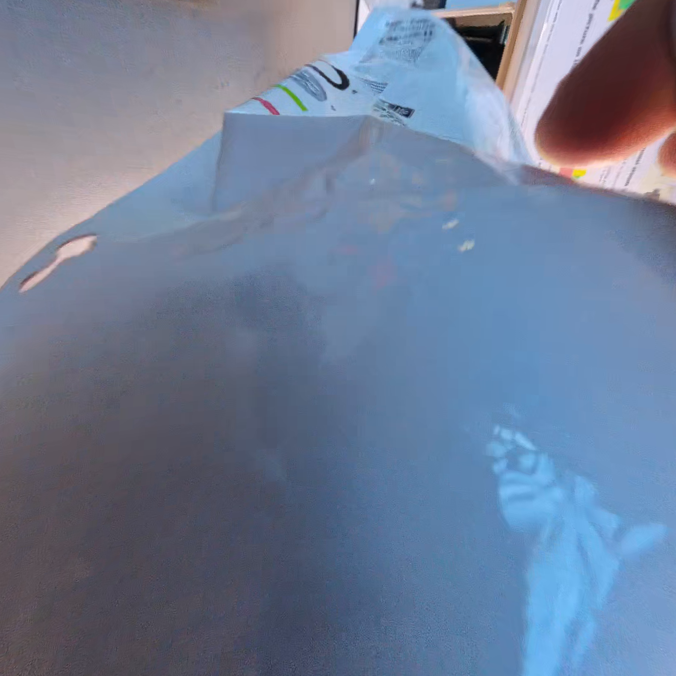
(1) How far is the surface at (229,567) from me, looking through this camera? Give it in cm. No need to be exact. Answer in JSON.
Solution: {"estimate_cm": 4}
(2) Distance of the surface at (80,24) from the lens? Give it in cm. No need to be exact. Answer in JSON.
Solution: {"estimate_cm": 13}
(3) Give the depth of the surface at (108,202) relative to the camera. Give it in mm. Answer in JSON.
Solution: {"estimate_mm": 161}
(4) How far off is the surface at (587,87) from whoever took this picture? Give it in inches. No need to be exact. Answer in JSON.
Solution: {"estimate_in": 2}
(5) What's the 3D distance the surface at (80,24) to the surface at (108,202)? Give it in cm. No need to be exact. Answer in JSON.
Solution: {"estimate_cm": 7}
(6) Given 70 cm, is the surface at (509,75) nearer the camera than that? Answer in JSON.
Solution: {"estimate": true}
